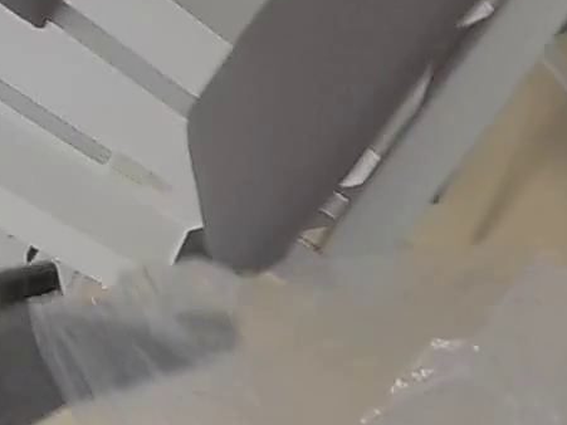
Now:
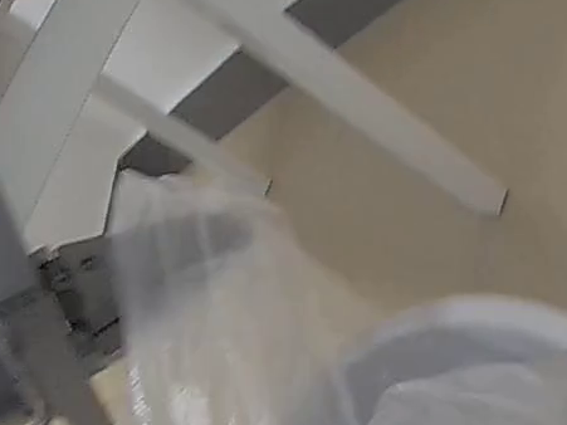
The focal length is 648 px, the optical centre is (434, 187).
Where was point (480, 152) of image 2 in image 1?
out of view
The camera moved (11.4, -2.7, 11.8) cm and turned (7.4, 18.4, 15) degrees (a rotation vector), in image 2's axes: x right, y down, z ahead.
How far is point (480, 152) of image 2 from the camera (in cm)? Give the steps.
Same point in image 1: out of view, so can't triangulate
Depth by eye: about 62.0 cm
